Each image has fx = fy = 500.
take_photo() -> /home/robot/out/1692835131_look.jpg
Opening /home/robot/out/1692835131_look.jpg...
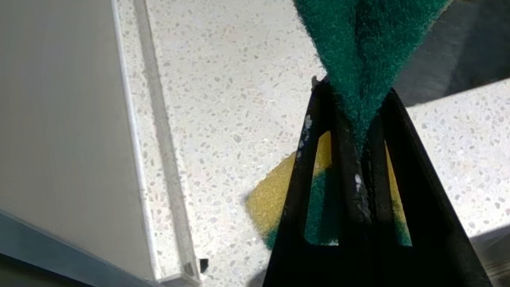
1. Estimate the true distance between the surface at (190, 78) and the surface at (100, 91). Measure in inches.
3.4 in
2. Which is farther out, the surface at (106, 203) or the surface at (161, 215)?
the surface at (161, 215)
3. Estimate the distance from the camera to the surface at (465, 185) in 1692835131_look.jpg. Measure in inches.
12.5 in
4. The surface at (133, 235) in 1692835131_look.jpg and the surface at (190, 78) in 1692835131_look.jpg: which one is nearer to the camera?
the surface at (133, 235) in 1692835131_look.jpg
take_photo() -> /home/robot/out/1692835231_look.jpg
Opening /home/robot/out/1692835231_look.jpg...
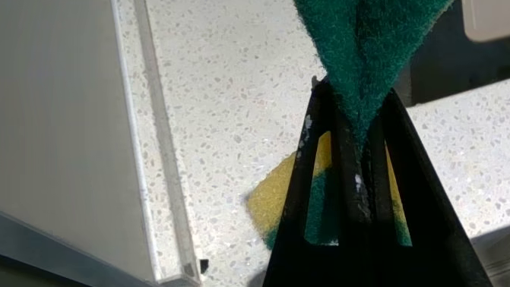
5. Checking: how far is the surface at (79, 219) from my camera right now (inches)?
9.0 in
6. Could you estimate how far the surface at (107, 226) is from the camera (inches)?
10.1 in
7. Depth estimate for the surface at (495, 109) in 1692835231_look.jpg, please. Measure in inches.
13.2 in
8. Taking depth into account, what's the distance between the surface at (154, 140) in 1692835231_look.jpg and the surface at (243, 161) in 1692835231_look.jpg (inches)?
2.4 in
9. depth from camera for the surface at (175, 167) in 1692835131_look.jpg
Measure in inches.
13.7 in
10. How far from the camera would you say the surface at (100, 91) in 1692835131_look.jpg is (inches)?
12.2 in
